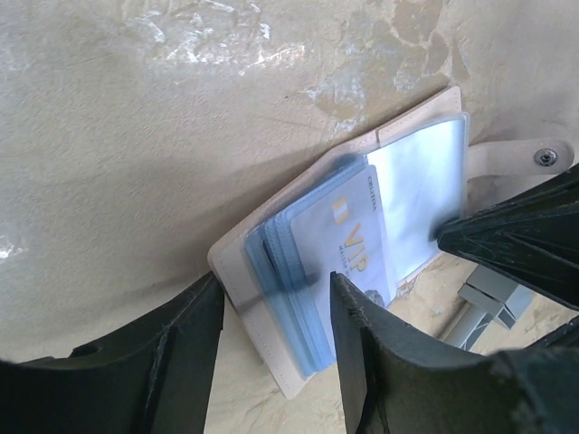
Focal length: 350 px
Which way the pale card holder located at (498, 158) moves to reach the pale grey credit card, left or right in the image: left.
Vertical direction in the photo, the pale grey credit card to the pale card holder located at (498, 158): up.
